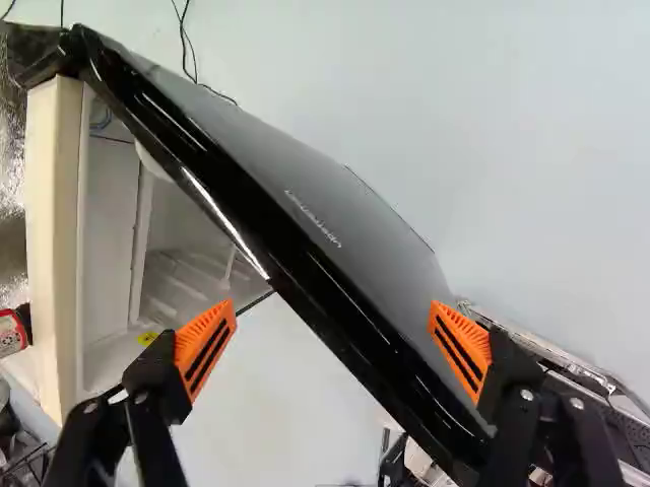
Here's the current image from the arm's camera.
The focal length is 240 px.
Q1. how far away is point <159, 276> from the camera in this shot
A1. The camera is 62 centimeters from point <159, 276>.

Q2. Depth reading at point <143, 106>?
A2. Somewhere near 19 centimeters.

Q3. Answer this for the image: point <427, 188> closer to the camera than point <359, 428>? Return a boolean.
A3. true

